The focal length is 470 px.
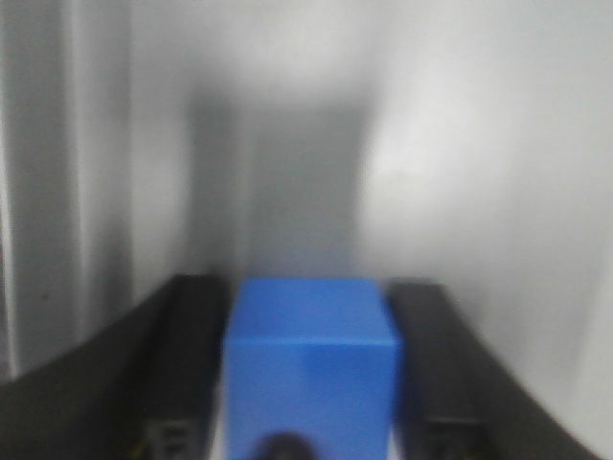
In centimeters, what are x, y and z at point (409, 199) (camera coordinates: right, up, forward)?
(2.9, 0.3, 12.2)

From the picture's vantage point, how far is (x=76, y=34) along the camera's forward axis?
11.0 cm

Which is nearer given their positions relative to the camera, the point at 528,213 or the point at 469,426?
the point at 469,426

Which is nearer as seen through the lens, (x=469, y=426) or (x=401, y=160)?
(x=469, y=426)

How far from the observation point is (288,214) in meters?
0.121

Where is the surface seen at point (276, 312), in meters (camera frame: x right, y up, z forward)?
(-0.004, -0.022, 0.101)

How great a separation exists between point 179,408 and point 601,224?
0.376 ft

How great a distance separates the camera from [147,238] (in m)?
0.121

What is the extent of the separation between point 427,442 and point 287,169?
2.68 inches

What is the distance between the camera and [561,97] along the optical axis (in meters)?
0.118

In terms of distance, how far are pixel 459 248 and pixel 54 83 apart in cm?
10.8

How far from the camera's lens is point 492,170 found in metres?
0.121

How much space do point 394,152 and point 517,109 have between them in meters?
0.032

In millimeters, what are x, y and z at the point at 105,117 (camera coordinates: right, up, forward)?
(-46, 22, 114)

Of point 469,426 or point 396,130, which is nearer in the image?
point 469,426

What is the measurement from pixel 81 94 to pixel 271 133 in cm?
4.6

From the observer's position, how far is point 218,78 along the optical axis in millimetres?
114

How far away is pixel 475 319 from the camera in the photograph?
130mm

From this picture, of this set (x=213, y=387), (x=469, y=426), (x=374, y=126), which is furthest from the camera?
(x=374, y=126)

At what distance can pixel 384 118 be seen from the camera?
0.386ft

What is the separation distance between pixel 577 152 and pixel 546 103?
0.61 inches

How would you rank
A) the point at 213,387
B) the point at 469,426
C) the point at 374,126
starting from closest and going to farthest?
the point at 469,426, the point at 213,387, the point at 374,126

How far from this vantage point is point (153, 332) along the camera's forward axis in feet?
0.297
